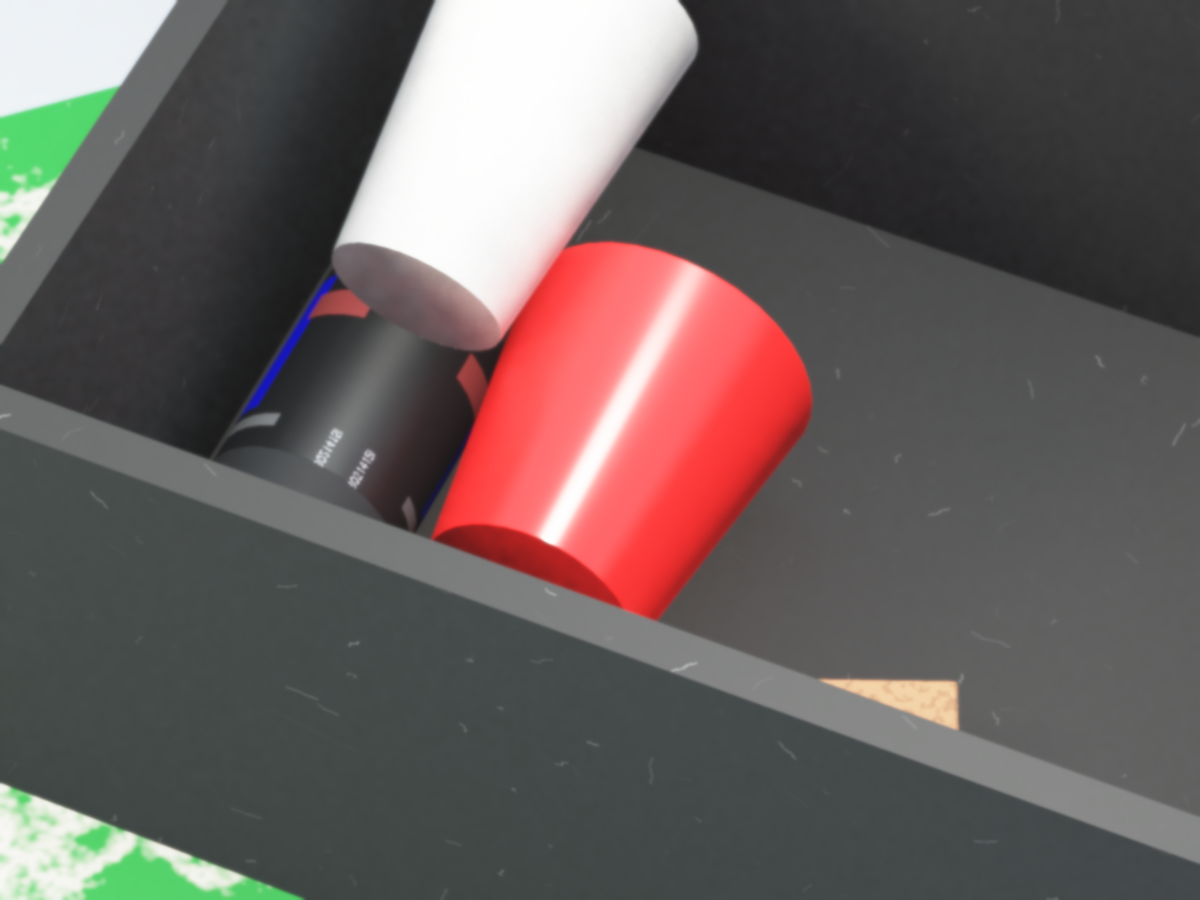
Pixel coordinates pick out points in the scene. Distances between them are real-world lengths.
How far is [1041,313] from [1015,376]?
26 millimetres

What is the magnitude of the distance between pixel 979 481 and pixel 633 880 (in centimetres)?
22.1

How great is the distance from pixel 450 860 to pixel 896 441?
0.223 metres

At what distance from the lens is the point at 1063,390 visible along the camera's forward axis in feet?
5.359

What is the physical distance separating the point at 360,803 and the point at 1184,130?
31.5 cm

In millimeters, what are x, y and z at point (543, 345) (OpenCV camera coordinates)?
(-16, -29, 1543)

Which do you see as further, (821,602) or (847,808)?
(821,602)

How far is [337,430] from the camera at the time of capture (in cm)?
154.8

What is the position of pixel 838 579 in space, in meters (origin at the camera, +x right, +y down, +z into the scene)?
(0.069, 0.037, 1.591)

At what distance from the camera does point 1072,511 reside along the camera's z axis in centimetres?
160.6

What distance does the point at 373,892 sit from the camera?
150.7 cm

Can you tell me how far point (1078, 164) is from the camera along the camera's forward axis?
1.610 meters

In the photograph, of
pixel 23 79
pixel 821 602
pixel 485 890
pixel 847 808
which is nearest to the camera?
pixel 847 808

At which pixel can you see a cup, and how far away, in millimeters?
(502, 154), 1532 millimeters

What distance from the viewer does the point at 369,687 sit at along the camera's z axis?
143.0 centimetres

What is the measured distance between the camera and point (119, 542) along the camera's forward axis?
142.8 cm

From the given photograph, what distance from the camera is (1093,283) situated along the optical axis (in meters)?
1.648

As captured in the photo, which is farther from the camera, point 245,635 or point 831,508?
point 831,508
